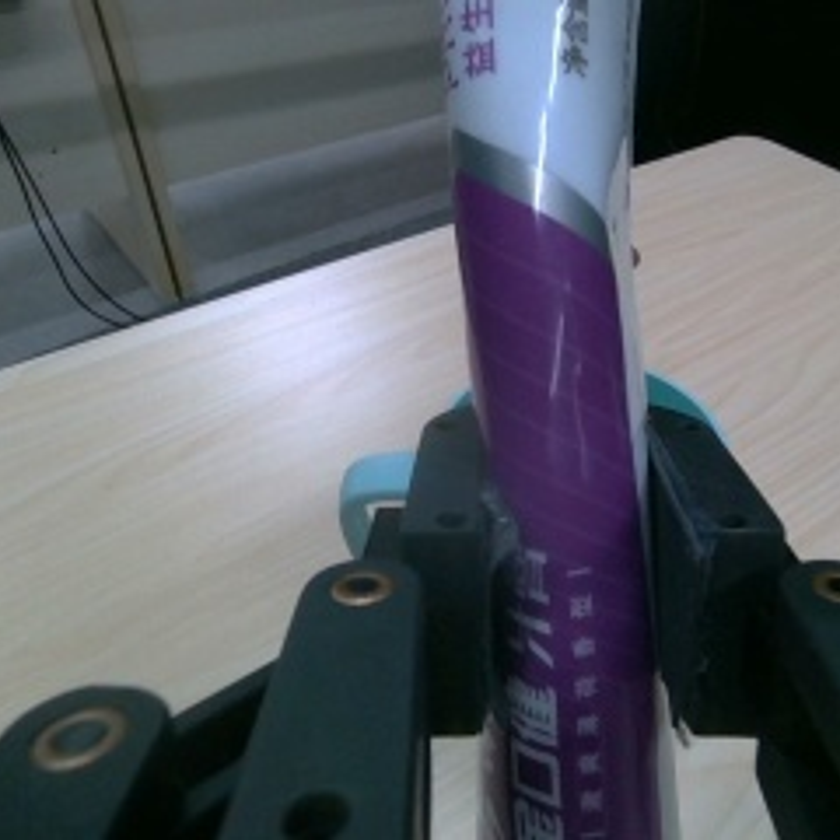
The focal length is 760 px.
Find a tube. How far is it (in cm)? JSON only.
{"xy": [544, 264], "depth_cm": 8.2}
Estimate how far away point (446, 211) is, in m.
1.880
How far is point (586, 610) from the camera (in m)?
0.084
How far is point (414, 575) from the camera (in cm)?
7.4
